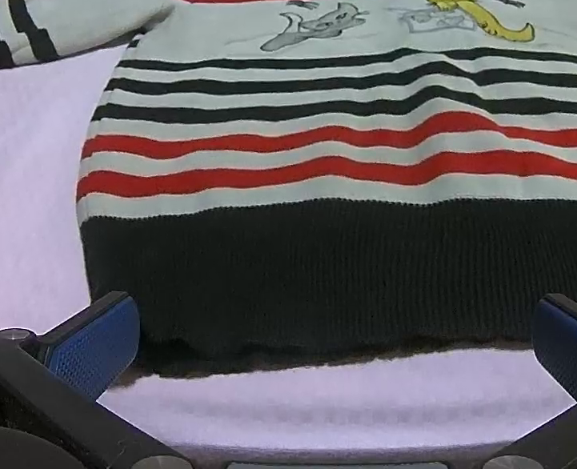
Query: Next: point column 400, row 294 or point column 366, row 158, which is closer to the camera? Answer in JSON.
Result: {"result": "point column 400, row 294"}
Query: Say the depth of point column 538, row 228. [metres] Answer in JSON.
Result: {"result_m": 0.287}
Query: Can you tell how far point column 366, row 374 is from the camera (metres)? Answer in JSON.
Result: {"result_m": 0.253}
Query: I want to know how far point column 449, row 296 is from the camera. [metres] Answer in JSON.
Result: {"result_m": 0.269}
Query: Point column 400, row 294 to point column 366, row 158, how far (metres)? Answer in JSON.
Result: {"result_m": 0.096}
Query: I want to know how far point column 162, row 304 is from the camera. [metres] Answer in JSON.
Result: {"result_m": 0.277}
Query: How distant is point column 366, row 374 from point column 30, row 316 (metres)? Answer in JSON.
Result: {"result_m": 0.164}
